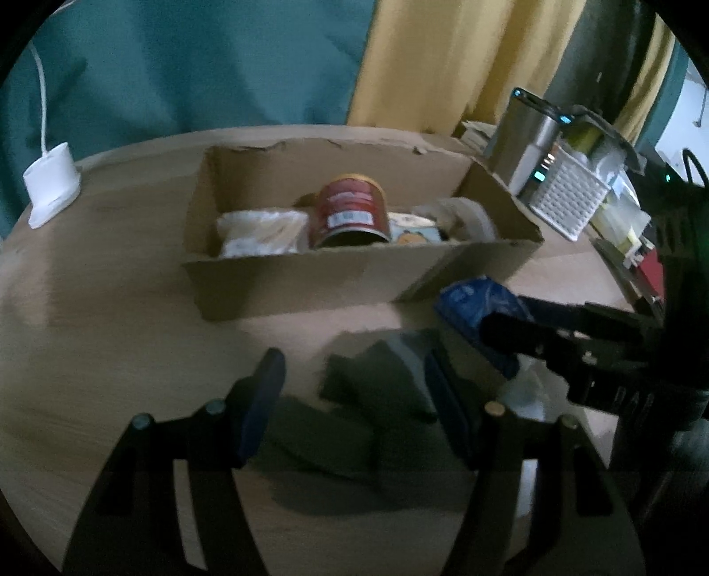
How much farther into the scene does pixel column 270, row 127 lie than pixel column 387, row 310?
1) 0.087 metres
2) 0.391 metres
3) 0.185 metres

3

How much farther into the scene does pixel column 373, row 172 lie than pixel column 188, row 401?
1) 0.199 metres
2) 0.103 metres
3) 0.384 metres

2

depth from camera for pixel column 181, row 470
1) 0.102 metres
2) 0.017 metres
3) 0.056 metres
4) 0.031 metres

1

Calculate the distance from pixel column 181, row 470 to pixel column 313, row 269.
1) 0.138 metres
2) 0.220 metres

1

Estimate the camera's range to pixel column 313, row 269.
1) 0.136 metres
2) 0.242 metres
3) 0.430 metres
4) 0.763 metres

1

How far is pixel column 271, row 282 from where the picture was taken?
1) 0.138 metres
2) 0.202 metres
3) 0.295 metres

1

What's the distance between pixel column 188, row 401 and pixel column 373, row 172?
1) 0.230 metres
2) 0.418 metres

1

